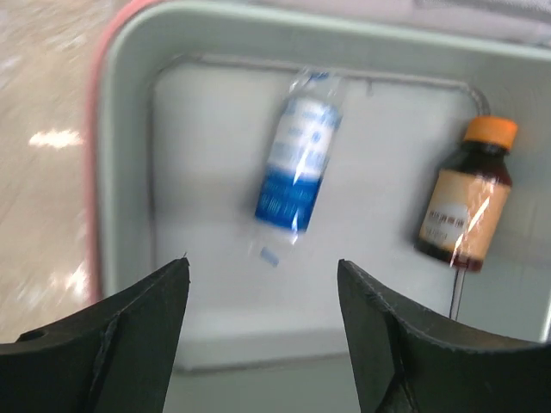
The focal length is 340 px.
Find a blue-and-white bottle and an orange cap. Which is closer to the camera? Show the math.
Blue-and-white bottle: pixel (297, 164), depth ≈ 18.7 cm
Orange cap: pixel (491, 132), depth ≈ 21.3 cm
Compare the depths: 18.7 < 21.3
Closer to the camera: blue-and-white bottle
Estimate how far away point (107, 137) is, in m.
0.126
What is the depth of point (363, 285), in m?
0.108
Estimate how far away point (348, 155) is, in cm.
22.8
